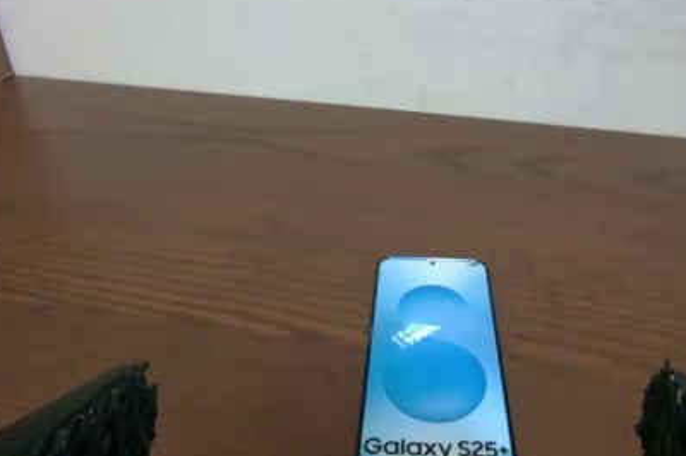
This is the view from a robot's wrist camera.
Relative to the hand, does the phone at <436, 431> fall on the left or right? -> Right.
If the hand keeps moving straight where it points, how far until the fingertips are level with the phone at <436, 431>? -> 12.3 cm.
